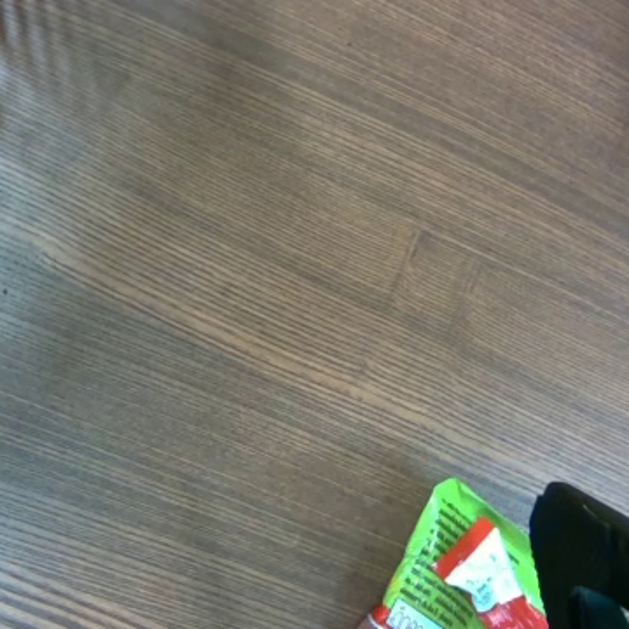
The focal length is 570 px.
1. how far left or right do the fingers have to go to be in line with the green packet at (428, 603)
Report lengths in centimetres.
right: 7.6
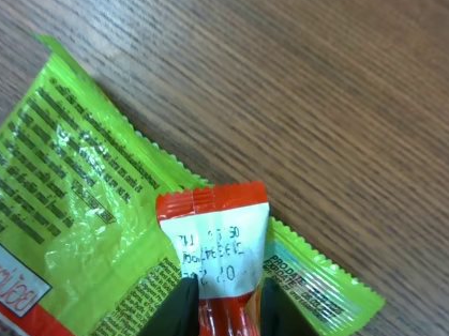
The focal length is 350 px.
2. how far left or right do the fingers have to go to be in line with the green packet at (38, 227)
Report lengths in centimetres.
left: 6.2
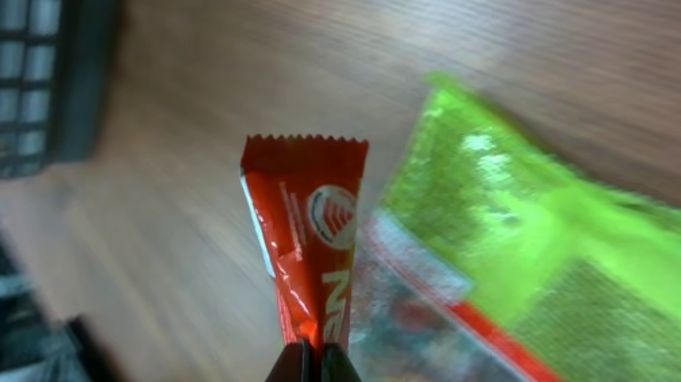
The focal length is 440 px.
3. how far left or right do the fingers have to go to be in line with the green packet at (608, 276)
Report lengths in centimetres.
right: 9.6
